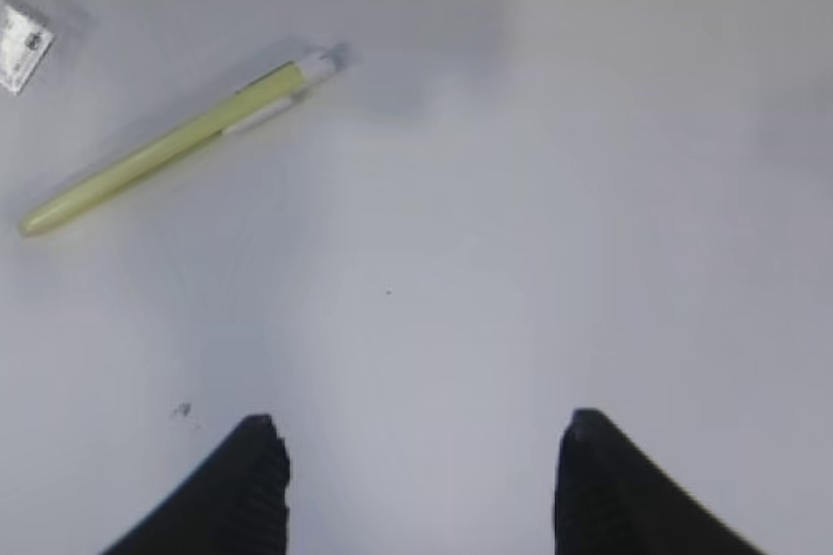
Prompt: What's the offset between my fingertips and the yellow-green pen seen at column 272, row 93, per axis of my own frame?
Response: 4.8 cm to the left, then 0.9 cm up, then 19.3 cm forward.

